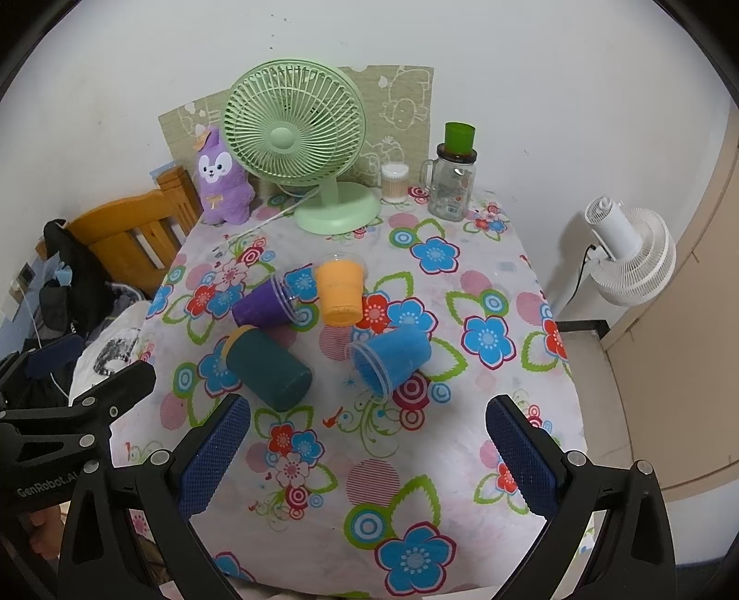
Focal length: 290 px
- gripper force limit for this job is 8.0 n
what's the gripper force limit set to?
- 8.0 n
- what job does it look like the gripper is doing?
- it looks like it's about to pick up or sort the things lying on the table.
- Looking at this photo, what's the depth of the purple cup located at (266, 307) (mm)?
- roughly 351 millimeters
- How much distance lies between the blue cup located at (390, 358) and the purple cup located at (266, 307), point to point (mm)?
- roughly 174 millimeters
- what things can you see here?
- cups, two fans, a plush toy, a glass jar, a chair, a table with a patterned cover
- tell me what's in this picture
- a two-jawed gripper reaches over a flowery table with some colorful cups on it, with a green fan, a purple plush and a glass jar at the back.
